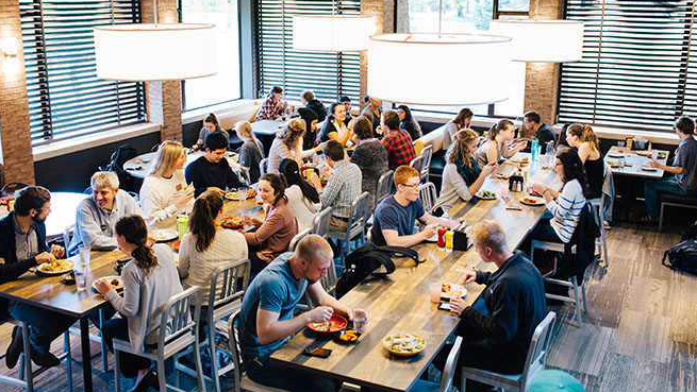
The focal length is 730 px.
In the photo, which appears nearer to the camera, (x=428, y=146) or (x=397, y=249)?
(x=397, y=249)

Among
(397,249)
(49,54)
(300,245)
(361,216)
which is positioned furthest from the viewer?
(49,54)

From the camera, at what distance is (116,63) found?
3.73 m

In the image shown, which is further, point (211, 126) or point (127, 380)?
point (211, 126)

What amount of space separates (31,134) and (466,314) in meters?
6.82

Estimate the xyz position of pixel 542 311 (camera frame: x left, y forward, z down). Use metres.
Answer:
(-1.19, 4.46, 0.71)

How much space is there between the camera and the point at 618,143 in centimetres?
1029

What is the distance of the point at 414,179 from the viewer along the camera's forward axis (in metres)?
5.50

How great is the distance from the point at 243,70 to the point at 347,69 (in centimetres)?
209

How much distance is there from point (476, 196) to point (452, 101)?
13.9 feet

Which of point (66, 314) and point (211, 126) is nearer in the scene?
point (66, 314)

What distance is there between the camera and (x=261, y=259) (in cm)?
576

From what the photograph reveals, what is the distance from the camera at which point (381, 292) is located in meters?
4.71

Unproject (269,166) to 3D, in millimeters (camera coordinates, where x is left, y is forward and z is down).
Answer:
(841, 7777, -318)

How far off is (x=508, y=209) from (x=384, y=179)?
5.56ft

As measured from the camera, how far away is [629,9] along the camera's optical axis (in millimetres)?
10392

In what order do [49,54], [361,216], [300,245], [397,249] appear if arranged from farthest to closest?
[49,54], [361,216], [397,249], [300,245]

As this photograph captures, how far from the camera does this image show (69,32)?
374 inches

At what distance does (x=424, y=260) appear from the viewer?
5.28m

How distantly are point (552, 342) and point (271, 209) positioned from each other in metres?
2.62

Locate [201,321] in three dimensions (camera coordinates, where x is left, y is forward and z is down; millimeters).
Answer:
(1022, 5075, 874)

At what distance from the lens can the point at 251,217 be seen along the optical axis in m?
5.99

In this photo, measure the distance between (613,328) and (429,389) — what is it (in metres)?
2.85
